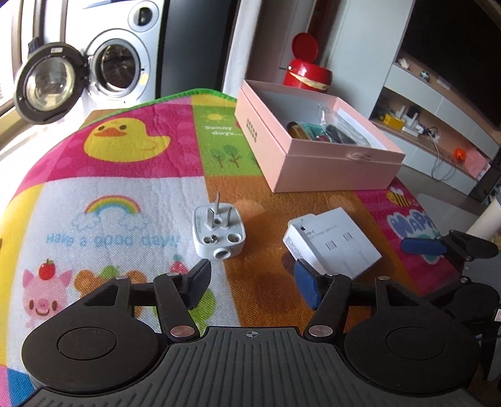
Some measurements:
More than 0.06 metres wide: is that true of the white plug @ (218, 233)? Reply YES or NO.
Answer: NO
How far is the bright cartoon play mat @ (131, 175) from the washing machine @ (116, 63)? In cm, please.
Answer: 149.8 centimetres
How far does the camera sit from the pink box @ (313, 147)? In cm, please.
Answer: 22.8 centimetres
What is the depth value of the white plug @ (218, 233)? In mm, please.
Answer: 179 millimetres
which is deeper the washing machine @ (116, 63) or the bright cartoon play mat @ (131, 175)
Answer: The washing machine
